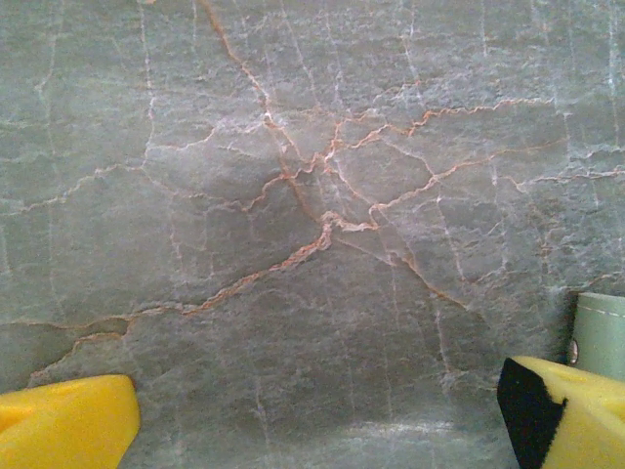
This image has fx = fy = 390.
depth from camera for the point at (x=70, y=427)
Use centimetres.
7.4 centimetres.

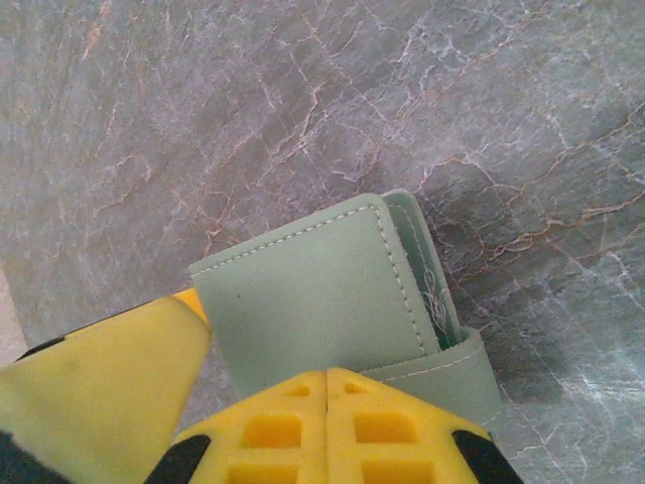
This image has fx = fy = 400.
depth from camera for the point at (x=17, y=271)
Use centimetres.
46.7 centimetres.

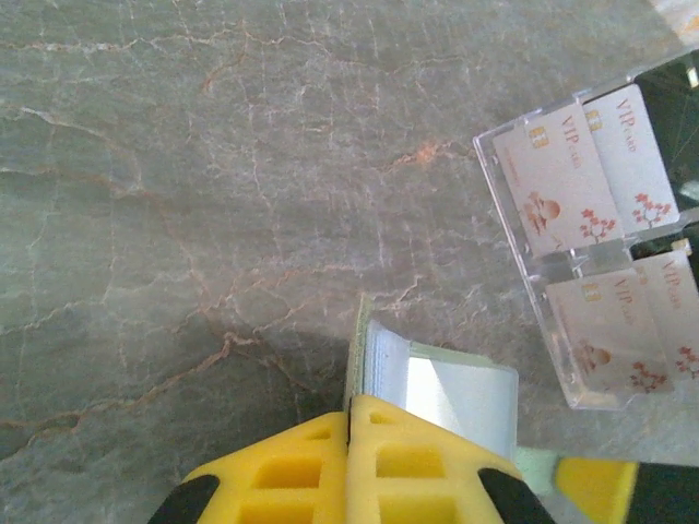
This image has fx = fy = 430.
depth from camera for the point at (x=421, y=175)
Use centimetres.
24.3 centimetres.

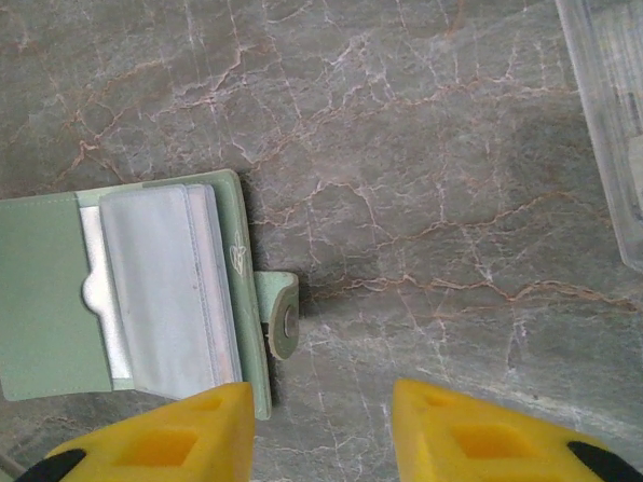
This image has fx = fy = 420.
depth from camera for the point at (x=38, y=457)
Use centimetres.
29.6 centimetres.

